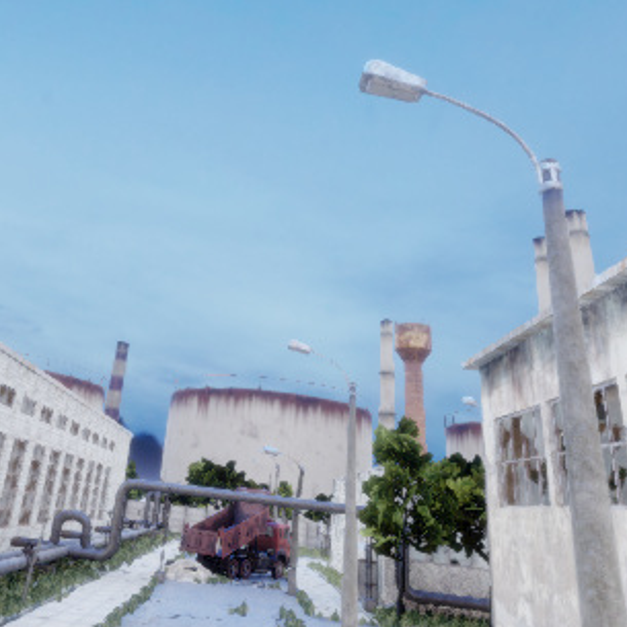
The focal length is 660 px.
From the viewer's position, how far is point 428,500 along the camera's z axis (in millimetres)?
39531

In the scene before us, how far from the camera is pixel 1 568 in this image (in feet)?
94.5

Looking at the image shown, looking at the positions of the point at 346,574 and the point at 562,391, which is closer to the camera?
the point at 562,391

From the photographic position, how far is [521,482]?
24.1m

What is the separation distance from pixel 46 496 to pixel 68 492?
15.1 feet

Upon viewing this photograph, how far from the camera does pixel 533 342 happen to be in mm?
20675

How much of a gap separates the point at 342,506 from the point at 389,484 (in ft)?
16.5

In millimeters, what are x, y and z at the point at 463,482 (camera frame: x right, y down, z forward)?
(7443, 8336, 38832)

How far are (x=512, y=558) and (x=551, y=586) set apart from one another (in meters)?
2.58

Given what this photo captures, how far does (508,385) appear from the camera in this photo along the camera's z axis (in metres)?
22.5

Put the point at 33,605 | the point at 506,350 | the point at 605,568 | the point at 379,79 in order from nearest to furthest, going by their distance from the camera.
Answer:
the point at 605,568 → the point at 379,79 → the point at 506,350 → the point at 33,605

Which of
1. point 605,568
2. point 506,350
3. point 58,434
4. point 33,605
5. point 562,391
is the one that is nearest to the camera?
point 605,568

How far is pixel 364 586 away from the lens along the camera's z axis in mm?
46620

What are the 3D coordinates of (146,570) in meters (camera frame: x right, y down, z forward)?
(-11.74, 16.82, 47.35)

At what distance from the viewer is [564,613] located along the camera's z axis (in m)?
18.7

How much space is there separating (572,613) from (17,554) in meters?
26.8

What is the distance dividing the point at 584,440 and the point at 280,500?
121 ft

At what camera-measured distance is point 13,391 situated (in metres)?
39.7

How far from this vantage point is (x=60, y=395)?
50.1 m

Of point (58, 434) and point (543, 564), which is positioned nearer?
point (543, 564)

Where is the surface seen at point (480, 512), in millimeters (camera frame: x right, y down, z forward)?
(7990, 9580, 37908)

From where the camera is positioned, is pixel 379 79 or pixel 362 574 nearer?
pixel 379 79

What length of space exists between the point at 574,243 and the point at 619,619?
203 feet
